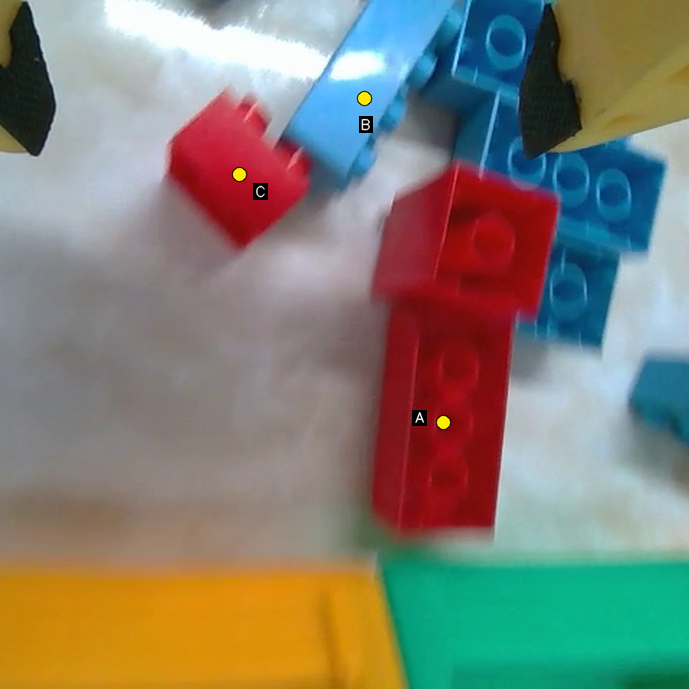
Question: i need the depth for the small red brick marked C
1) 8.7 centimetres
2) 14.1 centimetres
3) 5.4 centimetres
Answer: 2

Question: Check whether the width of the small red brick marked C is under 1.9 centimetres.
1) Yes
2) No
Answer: 2

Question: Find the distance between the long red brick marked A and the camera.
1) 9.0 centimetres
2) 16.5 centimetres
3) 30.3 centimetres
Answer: 2

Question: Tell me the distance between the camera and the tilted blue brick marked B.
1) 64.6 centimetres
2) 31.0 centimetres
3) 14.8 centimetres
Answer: 3

